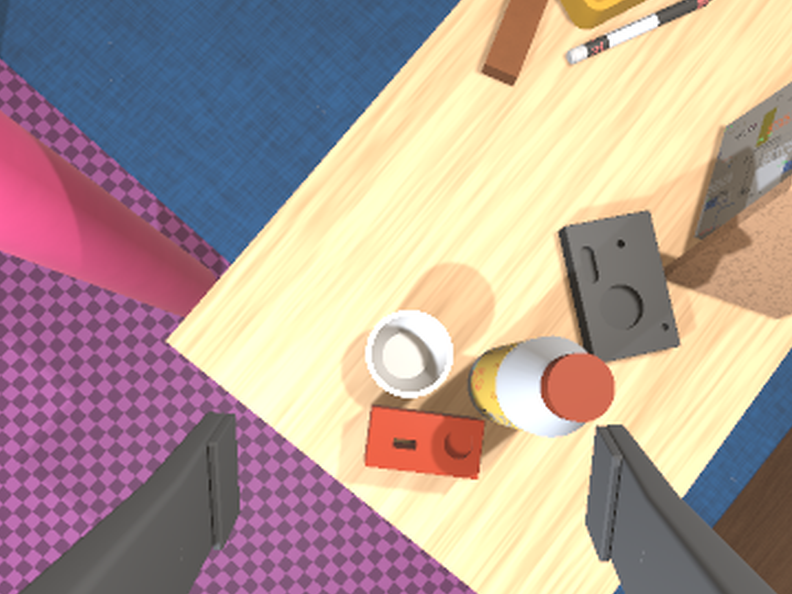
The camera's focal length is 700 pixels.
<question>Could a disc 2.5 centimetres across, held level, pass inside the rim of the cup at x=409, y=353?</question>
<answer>Yep.</answer>
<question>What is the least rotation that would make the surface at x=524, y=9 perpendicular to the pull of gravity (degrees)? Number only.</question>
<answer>1</answer>
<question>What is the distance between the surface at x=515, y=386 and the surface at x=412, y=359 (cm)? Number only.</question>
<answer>12.1</answer>
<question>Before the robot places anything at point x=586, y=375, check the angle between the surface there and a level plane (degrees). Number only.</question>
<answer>0</answer>
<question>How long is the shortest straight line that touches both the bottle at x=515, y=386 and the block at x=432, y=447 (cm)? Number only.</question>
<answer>0.5</answer>
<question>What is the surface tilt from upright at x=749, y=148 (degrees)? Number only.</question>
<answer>0</answer>
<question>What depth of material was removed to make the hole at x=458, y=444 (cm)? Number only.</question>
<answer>0.4</answer>
